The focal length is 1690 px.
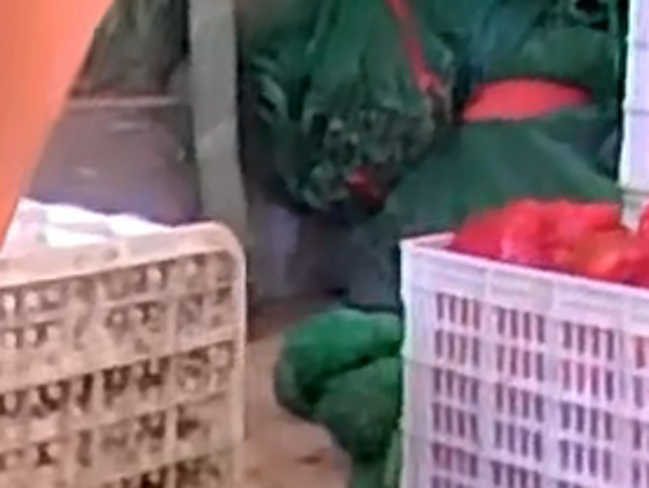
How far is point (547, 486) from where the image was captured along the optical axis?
1.645m

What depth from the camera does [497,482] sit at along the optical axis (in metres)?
1.694

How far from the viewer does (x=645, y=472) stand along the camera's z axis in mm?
1560

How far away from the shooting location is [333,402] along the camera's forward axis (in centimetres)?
190.0

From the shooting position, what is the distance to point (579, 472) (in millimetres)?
1621

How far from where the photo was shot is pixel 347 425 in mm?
1891

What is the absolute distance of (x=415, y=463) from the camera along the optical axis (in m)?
1.795

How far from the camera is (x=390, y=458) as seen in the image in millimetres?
1828

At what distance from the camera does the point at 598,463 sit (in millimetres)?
1604
